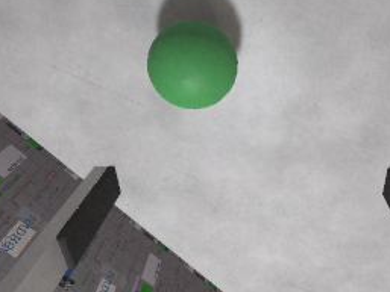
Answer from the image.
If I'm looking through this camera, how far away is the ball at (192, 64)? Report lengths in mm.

199 mm

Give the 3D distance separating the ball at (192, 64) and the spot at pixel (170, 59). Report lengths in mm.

14 mm

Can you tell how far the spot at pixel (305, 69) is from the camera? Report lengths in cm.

24.9 cm

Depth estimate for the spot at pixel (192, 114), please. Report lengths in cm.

29.4 cm

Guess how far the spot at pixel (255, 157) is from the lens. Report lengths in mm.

310 mm

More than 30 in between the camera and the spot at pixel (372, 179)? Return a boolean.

false

